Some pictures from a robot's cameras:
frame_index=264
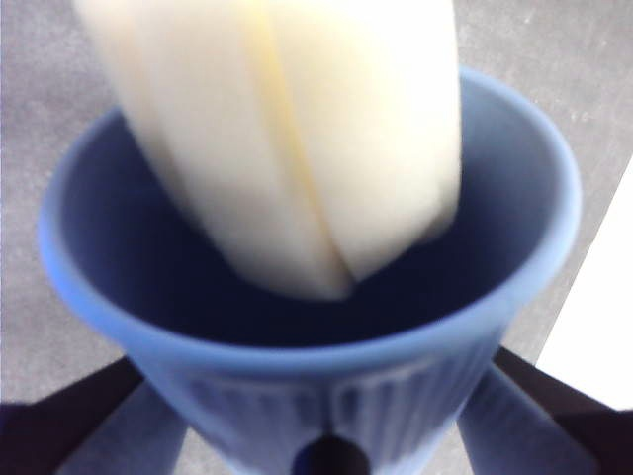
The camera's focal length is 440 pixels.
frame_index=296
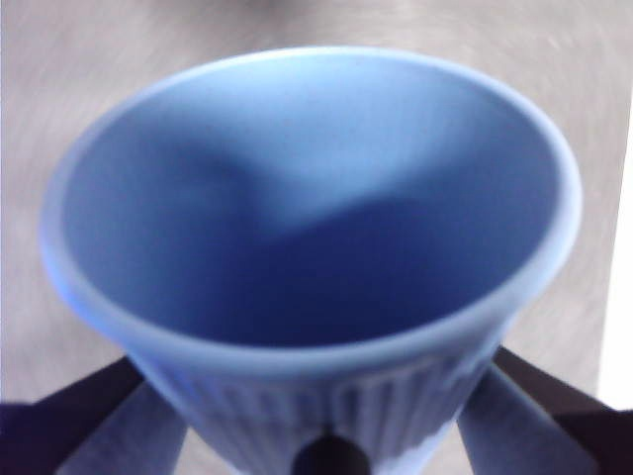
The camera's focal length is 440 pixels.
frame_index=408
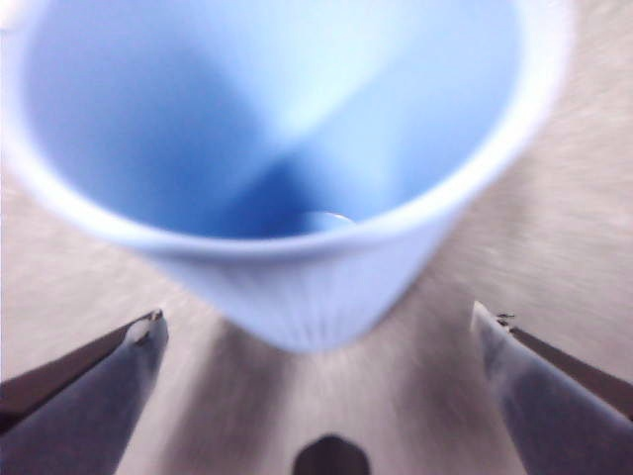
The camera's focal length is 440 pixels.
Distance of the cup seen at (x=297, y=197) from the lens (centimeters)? It's roughly 16.4 cm from the lens.
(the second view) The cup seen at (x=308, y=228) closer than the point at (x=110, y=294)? No
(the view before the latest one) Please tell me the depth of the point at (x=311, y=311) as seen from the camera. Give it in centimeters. The depth is 14.0 cm.
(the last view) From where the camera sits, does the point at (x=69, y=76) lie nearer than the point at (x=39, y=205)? Yes
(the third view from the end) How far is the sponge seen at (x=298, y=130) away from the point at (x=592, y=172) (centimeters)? Close to 57.5 cm.
